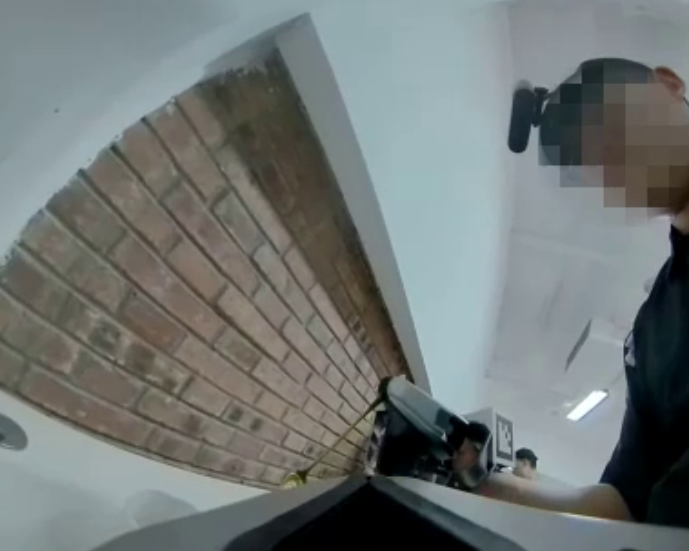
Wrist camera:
the spot at (555, 448) camera distance (feet): 10.4
Distance (the spot at (555, 448), the spot at (184, 408)) (feet): 17.4
more distant: the spot at (453, 304) or the spot at (184, 408): spot at (453, 304)
the spot at (551, 286) distance from viewpoint (feet): 7.8
camera-to-spot at (484, 248) distance (feet): 5.1
